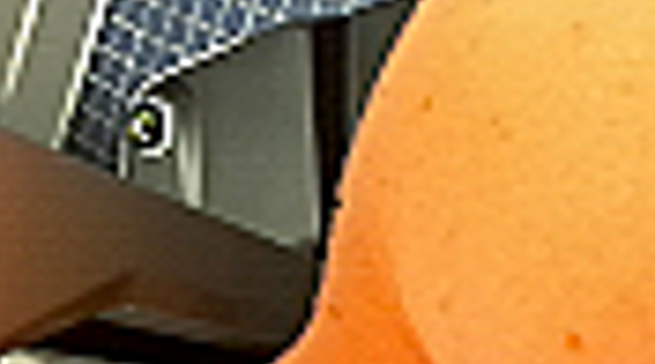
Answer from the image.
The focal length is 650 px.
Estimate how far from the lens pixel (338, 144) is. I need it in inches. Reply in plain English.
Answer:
The depth of pixel (338, 144) is 20.8 in.
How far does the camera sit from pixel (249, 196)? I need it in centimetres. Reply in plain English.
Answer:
The depth of pixel (249, 196) is 54.1 cm.
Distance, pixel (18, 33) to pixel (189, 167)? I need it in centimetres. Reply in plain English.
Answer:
The distance from pixel (18, 33) to pixel (189, 167) is 57.4 cm.
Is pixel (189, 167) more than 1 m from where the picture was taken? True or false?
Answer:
False
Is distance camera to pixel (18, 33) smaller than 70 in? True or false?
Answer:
True
